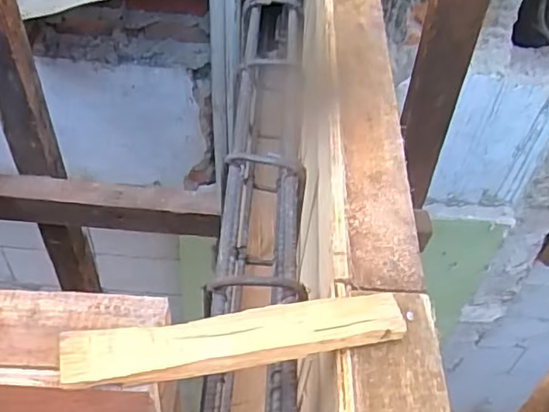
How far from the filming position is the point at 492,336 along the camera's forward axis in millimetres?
1958

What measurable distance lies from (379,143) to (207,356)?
26.1cm

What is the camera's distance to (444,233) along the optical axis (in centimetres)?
155.6

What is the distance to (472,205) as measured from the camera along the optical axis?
1500mm

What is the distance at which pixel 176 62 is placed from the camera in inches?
48.54

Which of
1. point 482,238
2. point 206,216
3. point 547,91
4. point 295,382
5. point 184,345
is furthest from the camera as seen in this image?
point 482,238

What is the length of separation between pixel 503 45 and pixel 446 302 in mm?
853

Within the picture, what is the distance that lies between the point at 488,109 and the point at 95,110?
0.880 metres

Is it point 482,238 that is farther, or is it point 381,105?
point 482,238

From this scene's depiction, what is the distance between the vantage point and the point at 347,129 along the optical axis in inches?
20.47

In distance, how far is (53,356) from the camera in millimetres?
343

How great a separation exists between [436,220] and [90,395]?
1310 millimetres

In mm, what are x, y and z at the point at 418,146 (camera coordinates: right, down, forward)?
(229, -95, 928)

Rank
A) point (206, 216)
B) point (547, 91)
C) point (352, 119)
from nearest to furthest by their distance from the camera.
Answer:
point (352, 119) < point (206, 216) < point (547, 91)

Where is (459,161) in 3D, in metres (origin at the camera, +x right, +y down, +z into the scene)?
(0.448, -0.107, 1.417)

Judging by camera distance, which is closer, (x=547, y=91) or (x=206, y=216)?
(x=206, y=216)

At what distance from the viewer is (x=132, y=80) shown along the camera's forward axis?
4.090ft

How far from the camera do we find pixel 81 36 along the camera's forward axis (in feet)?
3.984

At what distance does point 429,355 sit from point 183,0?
99.8 centimetres

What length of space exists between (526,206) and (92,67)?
1.108m

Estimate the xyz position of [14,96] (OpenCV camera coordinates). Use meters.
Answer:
(-0.395, -0.166, 0.874)

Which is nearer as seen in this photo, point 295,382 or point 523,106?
point 295,382

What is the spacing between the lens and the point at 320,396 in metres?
0.405
